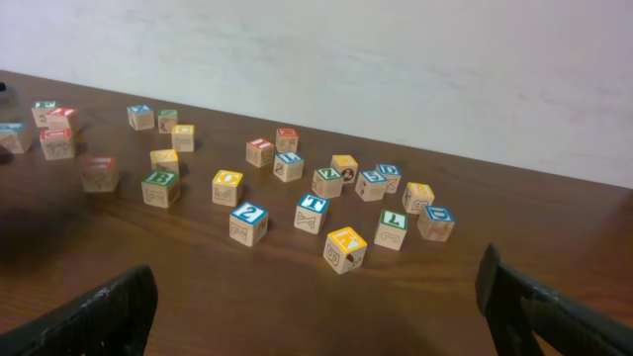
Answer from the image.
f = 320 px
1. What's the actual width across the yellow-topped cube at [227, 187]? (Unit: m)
0.033 metres
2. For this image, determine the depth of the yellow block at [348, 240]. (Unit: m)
Maybe 0.313 metres.
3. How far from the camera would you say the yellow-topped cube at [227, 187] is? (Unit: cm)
About 36.9 centimetres from the camera.
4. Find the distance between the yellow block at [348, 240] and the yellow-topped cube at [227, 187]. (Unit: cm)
Around 15.2 centimetres, point to point.
